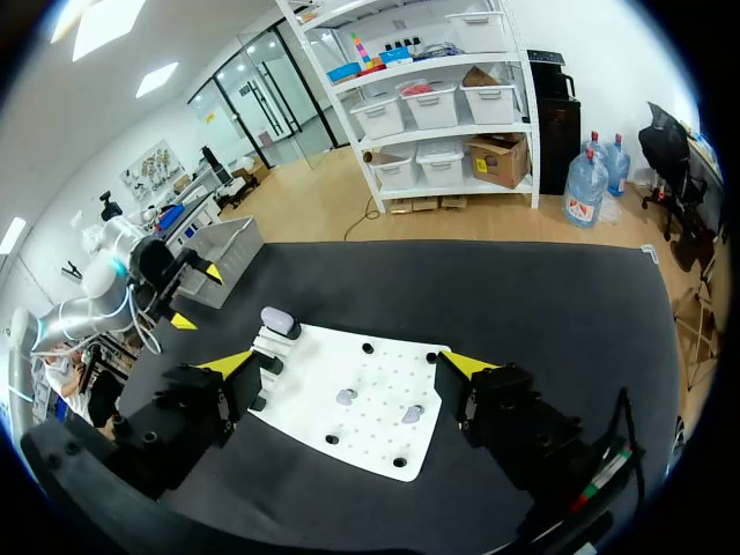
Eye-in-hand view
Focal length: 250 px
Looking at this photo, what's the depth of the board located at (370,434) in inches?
8.6 inches
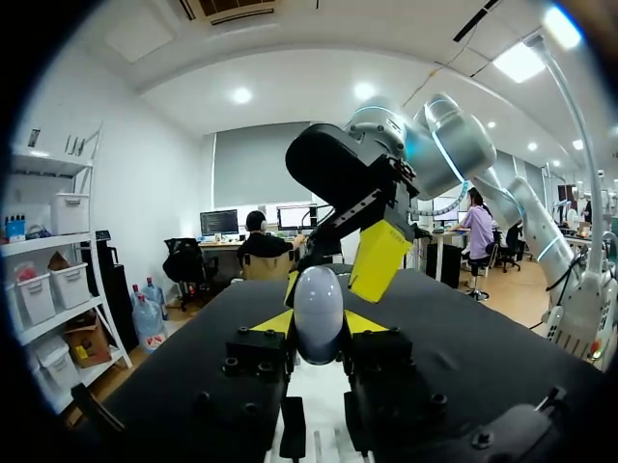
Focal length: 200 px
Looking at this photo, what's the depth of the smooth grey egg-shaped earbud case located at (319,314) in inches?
3.6 inches
